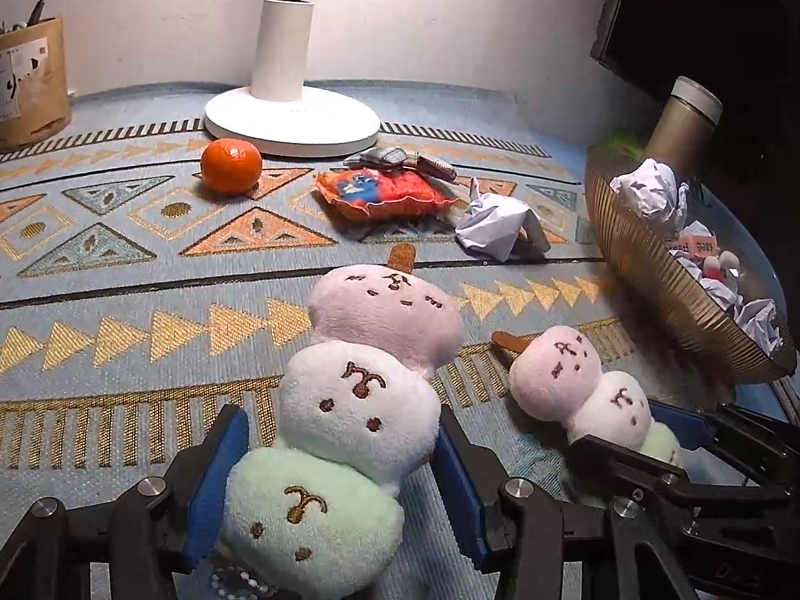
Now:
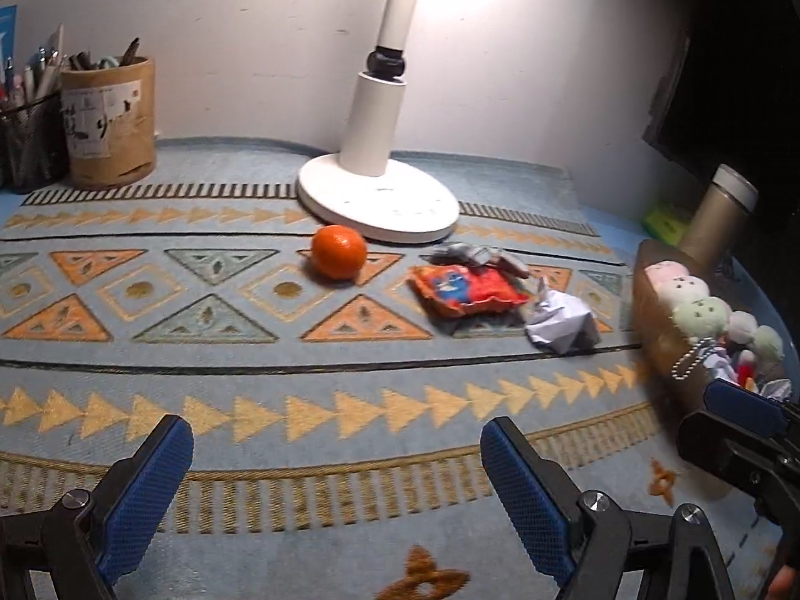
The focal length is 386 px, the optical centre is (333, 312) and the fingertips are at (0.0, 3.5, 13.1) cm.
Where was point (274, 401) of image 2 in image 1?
[141, 319]
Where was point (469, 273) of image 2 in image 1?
[380, 175]
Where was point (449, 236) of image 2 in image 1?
[367, 149]
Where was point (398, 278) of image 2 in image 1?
[302, 189]
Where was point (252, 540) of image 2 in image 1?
[102, 476]
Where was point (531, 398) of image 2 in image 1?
[463, 307]
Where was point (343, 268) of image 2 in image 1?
[232, 180]
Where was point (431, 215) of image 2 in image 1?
[345, 129]
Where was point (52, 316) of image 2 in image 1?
out of view
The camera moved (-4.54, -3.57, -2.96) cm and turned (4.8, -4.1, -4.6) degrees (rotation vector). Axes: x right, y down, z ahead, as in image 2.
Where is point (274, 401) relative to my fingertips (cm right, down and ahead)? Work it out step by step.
Match in image 1: (141, 319)
Lens distortion: too large to triangulate
Depth by eye ~ 19.5 cm
Right of the camera ~ -3.1 cm
Down from the camera ~ 4.6 cm
From the fingertips = (right, down, depth) - fingertips = (-3.1, 4.6, 19.5) - (0.0, 3.5, 13.1) = (-3.1, 1.1, 6.4) cm
Would the fingertips close on that exact spot? no
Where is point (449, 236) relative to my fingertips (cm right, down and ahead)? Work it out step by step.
Match in image 1: (367, 149)
Lens distortion: too large to triangulate
Depth by eye ~ 34.4 cm
Right of the camera ~ 10.9 cm
Down from the camera ~ -7.1 cm
From the fingertips = (right, down, depth) - fingertips = (10.9, -7.1, 34.4) - (0.0, 3.5, 13.1) = (10.9, -10.6, 21.3) cm
Would the fingertips close on that exact spot? no
